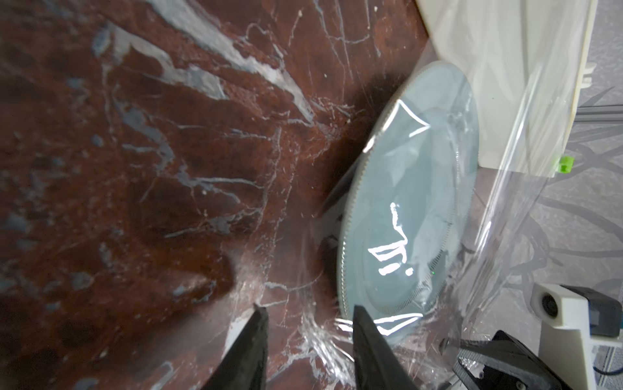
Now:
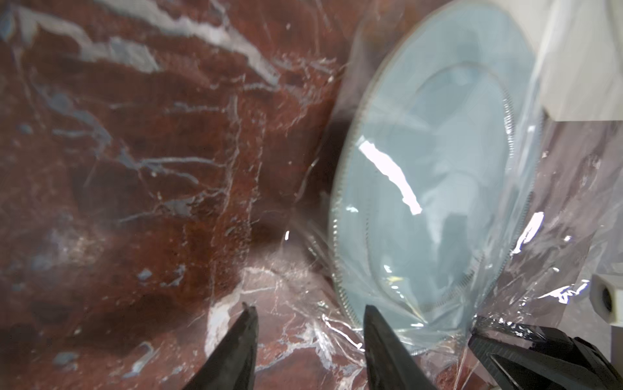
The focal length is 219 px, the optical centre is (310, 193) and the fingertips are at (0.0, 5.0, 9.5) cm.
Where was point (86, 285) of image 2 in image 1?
[122, 304]
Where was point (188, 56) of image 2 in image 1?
[249, 90]
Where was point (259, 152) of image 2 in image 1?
[291, 177]
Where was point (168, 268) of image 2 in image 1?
[202, 284]
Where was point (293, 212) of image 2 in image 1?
[309, 232]
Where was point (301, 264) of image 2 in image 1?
[309, 280]
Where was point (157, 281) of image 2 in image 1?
[189, 298]
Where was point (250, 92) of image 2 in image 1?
[291, 125]
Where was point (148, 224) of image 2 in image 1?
[191, 240]
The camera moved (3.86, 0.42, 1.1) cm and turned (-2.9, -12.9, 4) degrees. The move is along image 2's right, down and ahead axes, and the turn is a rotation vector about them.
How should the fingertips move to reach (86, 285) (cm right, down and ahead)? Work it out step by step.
In image 1: (122, 304)
Lens distortion: small
With the camera's turn undone = (122, 304) rotated by (2.9, 12.9, -4) degrees = (204, 285)
Parallax in x = 204 − 86 = 118 px
Pixels from centre = 204 − 310 = -106 px
Depth = (focal length × move right − pixels from centre × move ahead) ÷ parallax = (219 × 3.86 − (-106) × 1.1) ÷ 118 = (845.34 − (-116.6)) ÷ 118 = 961.94 ÷ 118 = 8.2 cm
Right of the camera ≈ -8.5 cm
Down from the camera ≈ 3.2 cm
From the fingertips = (right, down, depth) − fingertips = (-8.5, 3.2, 8.2) − (0.0, 5.0, 9.5) = (-8.5, -1.8, -1.3) cm
Between the fingers? no
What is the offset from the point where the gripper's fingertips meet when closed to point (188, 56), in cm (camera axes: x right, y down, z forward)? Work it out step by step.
In image 1: (249, 90)
Lens distortion: small
With the camera's turn undone = (249, 90) rotated by (2.9, 12.9, -4) degrees = (292, 83)
Parallax in x = 292 − 188 = 104 px
Pixels from centre = 292 − 310 = -18 px
Depth = (focal length × move right − pixels from centre × move ahead) ÷ parallax = (219 × 3.86 − (-18) × 1.1) ÷ 104 = (845.34 − (-19.8)) ÷ 104 = 865.14 ÷ 104 = 8.3 cm
Right of the camera ≈ -4.6 cm
Down from the camera ≈ -4.9 cm
From the fingertips = (right, down, depth) − fingertips = (-4.6, -4.9, 8.3) − (0.0, 5.0, 9.5) = (-4.6, -9.9, -1.2) cm
Between the fingers? no
